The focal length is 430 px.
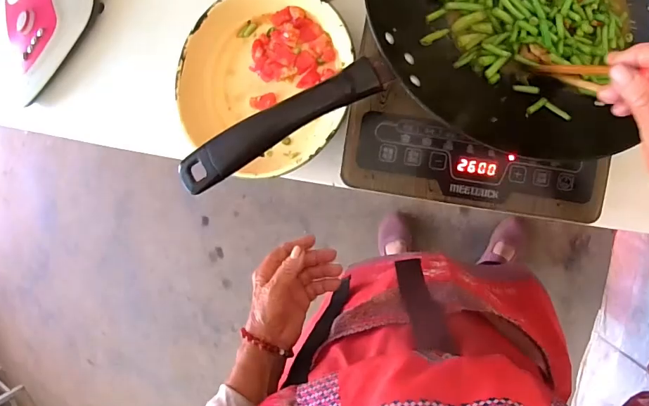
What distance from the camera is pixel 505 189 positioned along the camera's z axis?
407 mm

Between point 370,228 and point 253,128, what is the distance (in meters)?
0.860

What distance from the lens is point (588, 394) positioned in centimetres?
94.4

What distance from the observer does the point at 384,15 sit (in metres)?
0.346

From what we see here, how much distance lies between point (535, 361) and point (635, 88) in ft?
0.940

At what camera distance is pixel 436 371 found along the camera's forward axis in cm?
24.9

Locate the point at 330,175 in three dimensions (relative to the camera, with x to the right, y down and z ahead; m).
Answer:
(0.007, -0.031, 0.506)

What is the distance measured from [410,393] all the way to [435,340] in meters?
0.125

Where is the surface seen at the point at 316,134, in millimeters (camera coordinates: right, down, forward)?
(-10, -79, 501)

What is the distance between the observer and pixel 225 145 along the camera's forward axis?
12.87 inches

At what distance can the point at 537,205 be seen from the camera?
1.313 ft

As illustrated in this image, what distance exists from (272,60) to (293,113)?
0.646 feet

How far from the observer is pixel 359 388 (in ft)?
0.902

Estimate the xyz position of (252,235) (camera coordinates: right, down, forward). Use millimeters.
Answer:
(-219, 96, 1285)

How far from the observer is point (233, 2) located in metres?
0.480

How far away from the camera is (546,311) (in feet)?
1.778
